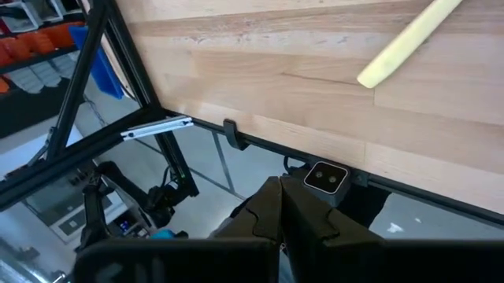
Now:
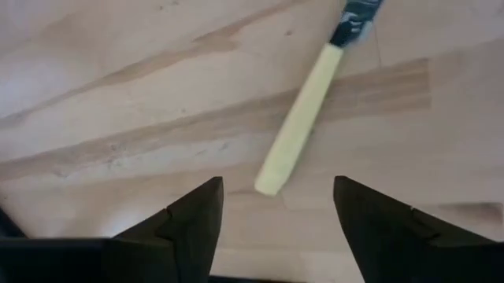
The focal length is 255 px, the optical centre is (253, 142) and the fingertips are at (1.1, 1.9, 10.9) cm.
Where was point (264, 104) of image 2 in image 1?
[393, 9]
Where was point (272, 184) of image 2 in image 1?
[374, 78]
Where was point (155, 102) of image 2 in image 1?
out of view
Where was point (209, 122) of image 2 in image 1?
[339, 15]
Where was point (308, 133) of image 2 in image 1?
[421, 42]
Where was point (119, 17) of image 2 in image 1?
out of view
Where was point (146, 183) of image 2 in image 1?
[265, 60]
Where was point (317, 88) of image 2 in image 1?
out of view
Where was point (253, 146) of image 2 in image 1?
[368, 44]
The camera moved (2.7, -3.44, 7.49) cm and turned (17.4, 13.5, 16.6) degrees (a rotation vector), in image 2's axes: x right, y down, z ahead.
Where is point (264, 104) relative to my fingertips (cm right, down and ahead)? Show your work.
Match in image 1: (393, 9)
Lens distortion: small, but the parallax is too slight for a reliable depth
Depth by eye ≈ 16.5 cm
Right of the camera = (x - centre x) × depth / focal length = (264 - 253) × 16.5 / 255 = 0.7 cm
Down from the camera = (y - centre y) × depth / focal length = (104 - 142) × 16.5 / 255 = -2.5 cm
Offset = (right, down, depth) - fingertips = (0.7, -2.5, 16.5) - (1.1, 1.9, 10.9) = (-0.4, -4.4, 5.6) cm
Is that point where the fingertips would close? no
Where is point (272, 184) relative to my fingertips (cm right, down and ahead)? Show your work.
Match in image 1: (374, 78)
Lens distortion: small
Corrected for the turn = (374, 78) rotated by (-17.4, -13.5, -16.6) degrees = (294, 138)
Shift in y = 138 - 184 = -46 px
Pixels from centre = 138 - 142 = -4 px
Depth = (focal length × move down - pixels from centre × move ahead) / shift = (255 × (-3.44) - (-4) × 7.49) / (-46) = (-877.2 - (-29.96)) / (-46) = -847.24 / (-46) = 18.4 cm
Right of the camera = (x - centre x) × depth / focal length = (272 - 253) × 18.4 / 255 = 1.4 cm
Down from the camera = (y - centre y) × depth / focal length = (184 - 142) × 18.4 / 255 = 3.0 cm
Offset = (right, down, depth) - fingertips = (1.4, 3.0, 18.4) - (1.1, 1.9, 10.9) = (0.3, 1.1, 7.5) cm
Is that point where the fingertips would close? no
